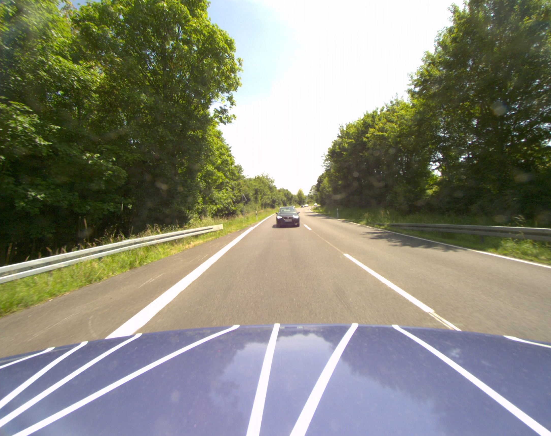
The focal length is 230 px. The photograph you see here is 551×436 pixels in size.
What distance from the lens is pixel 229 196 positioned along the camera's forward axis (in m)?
29.3

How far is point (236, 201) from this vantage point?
39276mm

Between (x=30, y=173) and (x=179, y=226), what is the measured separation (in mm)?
6756

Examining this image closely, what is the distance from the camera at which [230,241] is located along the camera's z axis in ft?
39.1

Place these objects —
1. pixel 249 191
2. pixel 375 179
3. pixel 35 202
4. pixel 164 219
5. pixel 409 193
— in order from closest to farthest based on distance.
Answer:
pixel 35 202 < pixel 164 219 < pixel 409 193 < pixel 375 179 < pixel 249 191

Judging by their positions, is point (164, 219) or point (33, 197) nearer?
point (33, 197)

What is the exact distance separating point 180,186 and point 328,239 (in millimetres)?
9551

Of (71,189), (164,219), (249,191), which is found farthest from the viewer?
(249,191)

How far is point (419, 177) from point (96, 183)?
21.6m

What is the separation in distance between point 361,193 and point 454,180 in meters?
19.9

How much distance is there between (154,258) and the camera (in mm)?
8481

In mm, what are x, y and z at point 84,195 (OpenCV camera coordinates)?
(-8609, -1024, 10449)

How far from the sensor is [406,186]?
1833 cm

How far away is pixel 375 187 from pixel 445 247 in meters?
19.6

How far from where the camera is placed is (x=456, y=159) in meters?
14.1

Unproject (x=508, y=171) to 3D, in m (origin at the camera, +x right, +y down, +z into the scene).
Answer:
(11.56, -2.31, 11.20)

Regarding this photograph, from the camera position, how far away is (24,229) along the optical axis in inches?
456

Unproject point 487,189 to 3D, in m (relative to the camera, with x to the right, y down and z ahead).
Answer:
(10.91, -1.46, 11.67)

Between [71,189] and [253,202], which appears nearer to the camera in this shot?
[71,189]

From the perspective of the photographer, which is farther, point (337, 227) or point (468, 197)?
point (337, 227)

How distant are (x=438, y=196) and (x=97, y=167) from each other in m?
19.8

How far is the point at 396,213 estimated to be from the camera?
2067cm

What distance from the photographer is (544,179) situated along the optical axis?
9.47 metres
